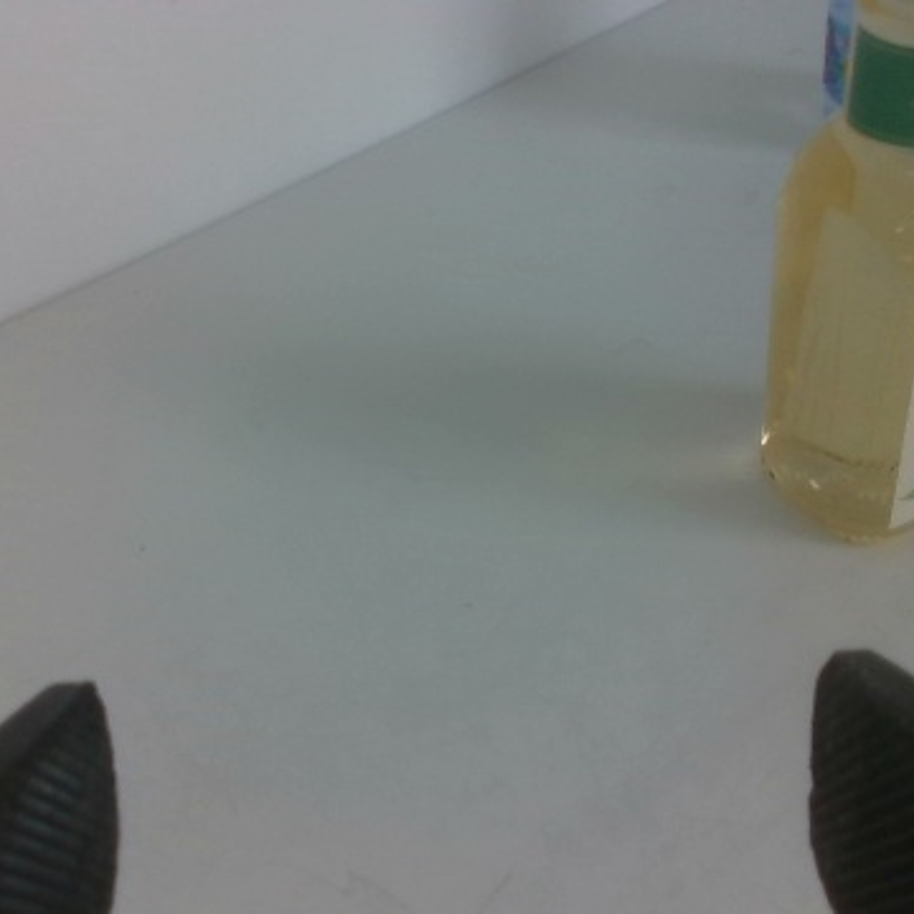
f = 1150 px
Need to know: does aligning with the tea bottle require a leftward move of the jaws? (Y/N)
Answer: N.
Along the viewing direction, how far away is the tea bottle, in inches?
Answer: 11.8 in.
